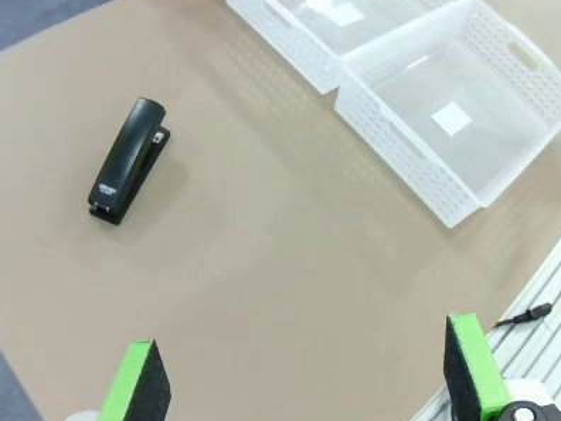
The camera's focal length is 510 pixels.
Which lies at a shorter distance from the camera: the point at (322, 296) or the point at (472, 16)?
The point at (322, 296)
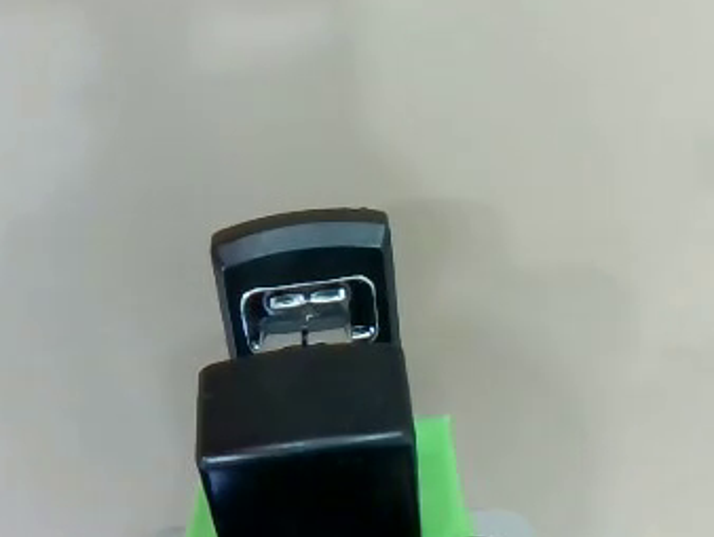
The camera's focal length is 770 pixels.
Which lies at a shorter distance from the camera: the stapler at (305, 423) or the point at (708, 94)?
The stapler at (305, 423)
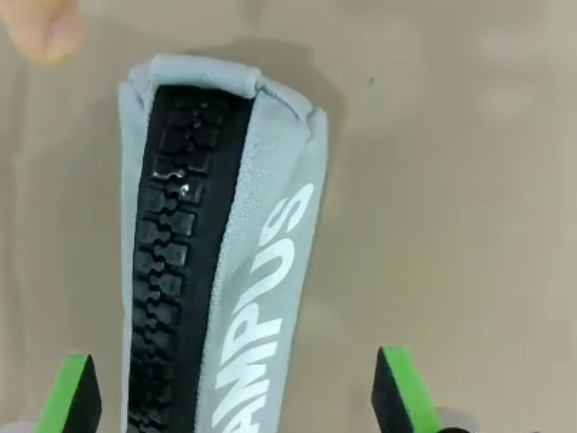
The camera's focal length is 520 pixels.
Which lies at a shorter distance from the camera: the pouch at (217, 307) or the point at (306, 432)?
The pouch at (217, 307)
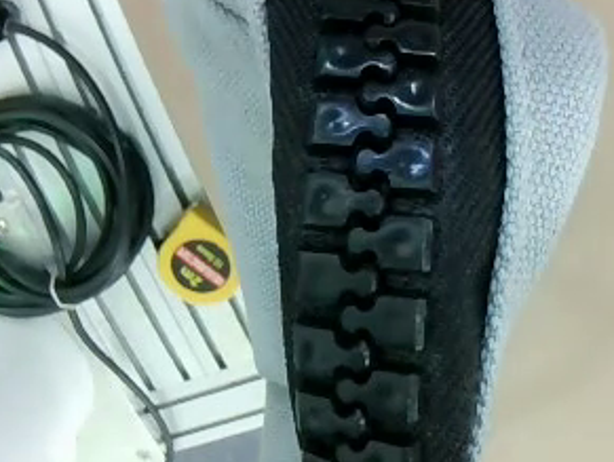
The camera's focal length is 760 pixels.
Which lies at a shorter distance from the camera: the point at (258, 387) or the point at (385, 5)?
The point at (385, 5)
